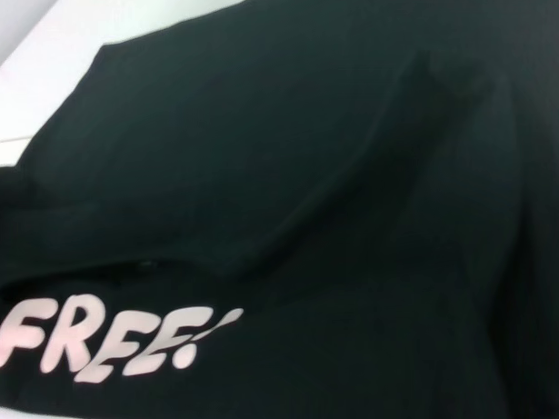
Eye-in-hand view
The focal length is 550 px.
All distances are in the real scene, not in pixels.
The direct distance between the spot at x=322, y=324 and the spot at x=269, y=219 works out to 3.6 in.
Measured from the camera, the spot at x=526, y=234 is 10.5 in away.
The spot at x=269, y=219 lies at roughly 13.8 in from the camera.
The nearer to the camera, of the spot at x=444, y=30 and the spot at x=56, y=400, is the spot at x=56, y=400.
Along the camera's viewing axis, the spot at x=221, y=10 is 23.2 in out.
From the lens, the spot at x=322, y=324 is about 11.1 in away.
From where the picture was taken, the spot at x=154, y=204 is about 16.3 in away.
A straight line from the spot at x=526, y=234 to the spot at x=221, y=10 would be 17.0 in long.
